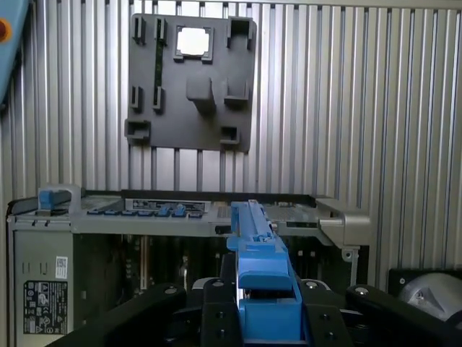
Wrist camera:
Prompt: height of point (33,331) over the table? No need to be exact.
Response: 0.15 metres

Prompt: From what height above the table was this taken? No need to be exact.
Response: 0.48 metres

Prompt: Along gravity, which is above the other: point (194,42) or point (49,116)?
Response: Point (194,42)

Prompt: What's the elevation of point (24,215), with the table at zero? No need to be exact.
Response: 0.16 metres

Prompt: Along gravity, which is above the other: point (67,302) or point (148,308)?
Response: Point (148,308)

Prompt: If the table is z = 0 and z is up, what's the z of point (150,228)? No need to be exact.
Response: 0.16 metres

